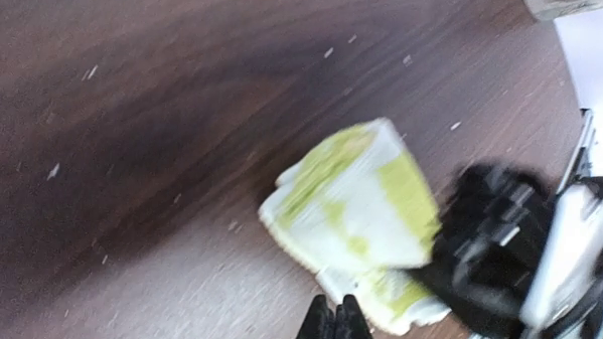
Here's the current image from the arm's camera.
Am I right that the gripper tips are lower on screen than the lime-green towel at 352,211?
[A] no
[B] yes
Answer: [B]
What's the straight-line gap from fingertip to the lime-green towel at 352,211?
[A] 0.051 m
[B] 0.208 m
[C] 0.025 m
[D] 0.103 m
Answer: [A]
